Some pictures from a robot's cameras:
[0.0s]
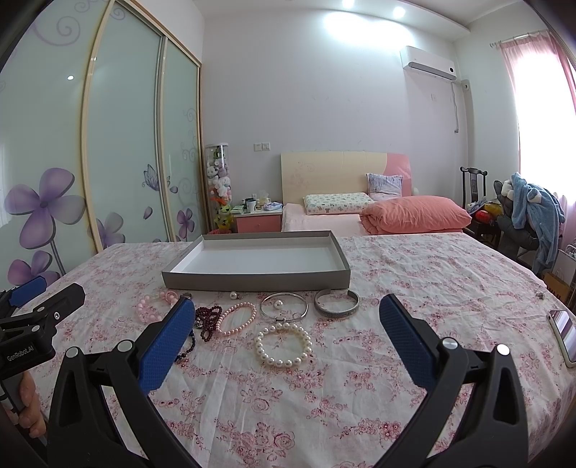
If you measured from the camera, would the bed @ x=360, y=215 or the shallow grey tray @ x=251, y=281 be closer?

the shallow grey tray

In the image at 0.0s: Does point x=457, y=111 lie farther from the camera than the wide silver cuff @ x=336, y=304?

yes

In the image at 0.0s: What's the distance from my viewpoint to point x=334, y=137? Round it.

225 centimeters

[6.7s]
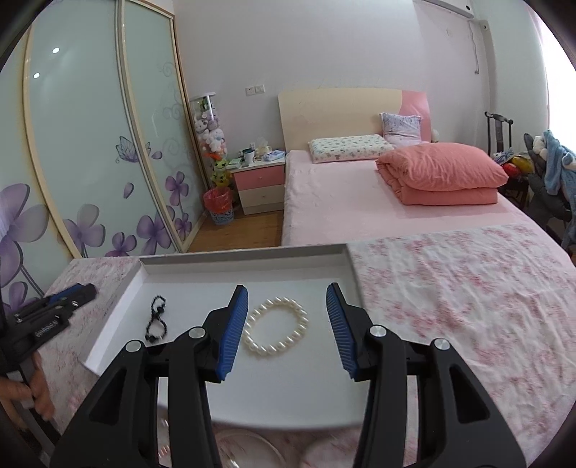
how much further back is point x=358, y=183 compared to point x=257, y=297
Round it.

98 centimeters

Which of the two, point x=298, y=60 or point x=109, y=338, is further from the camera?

point x=298, y=60

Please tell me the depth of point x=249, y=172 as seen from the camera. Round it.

183 centimeters

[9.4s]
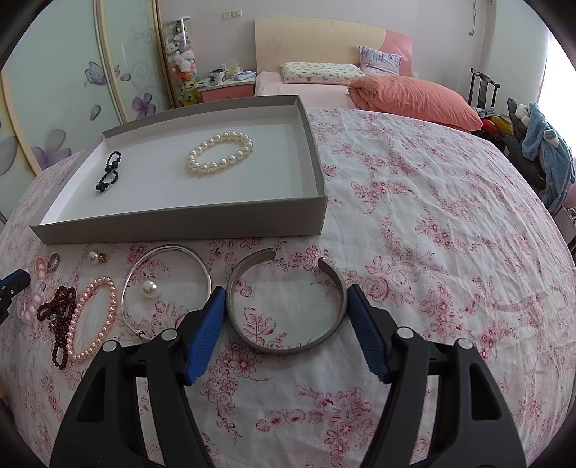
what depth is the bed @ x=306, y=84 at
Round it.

133 centimeters

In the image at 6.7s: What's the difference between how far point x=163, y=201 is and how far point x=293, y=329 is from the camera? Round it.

122 centimeters

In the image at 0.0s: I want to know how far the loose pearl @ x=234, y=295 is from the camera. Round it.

34 centimeters

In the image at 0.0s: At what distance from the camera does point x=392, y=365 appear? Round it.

19 centimeters

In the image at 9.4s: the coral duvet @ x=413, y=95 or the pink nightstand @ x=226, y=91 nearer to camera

the coral duvet

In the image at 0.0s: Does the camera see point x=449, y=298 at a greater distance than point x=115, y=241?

no

